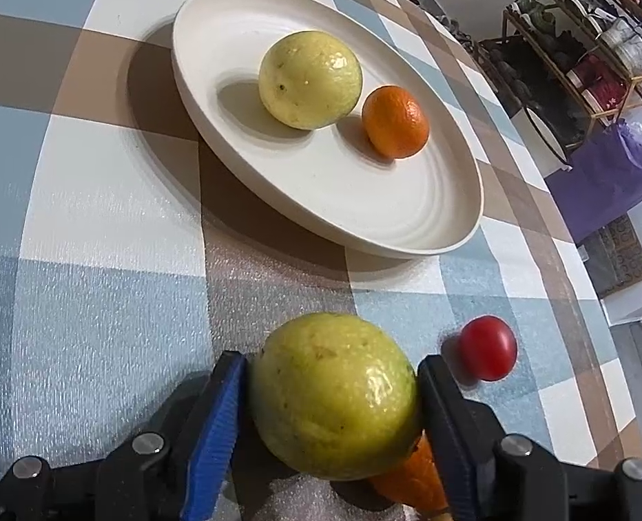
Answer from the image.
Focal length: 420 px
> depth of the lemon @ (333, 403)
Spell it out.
one hundred three millimetres
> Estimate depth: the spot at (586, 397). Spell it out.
three hundred thirty-two millimetres
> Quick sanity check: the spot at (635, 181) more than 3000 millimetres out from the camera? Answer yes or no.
no
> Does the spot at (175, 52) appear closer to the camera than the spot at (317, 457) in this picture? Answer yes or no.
no
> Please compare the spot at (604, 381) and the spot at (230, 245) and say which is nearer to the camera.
the spot at (230, 245)
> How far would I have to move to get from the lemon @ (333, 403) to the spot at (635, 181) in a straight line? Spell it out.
one thousand seven hundred seventy-nine millimetres
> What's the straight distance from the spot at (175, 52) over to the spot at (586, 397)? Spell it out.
four hundred twenty-seven millimetres
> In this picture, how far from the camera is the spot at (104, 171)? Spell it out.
one hundred seventy-four millimetres
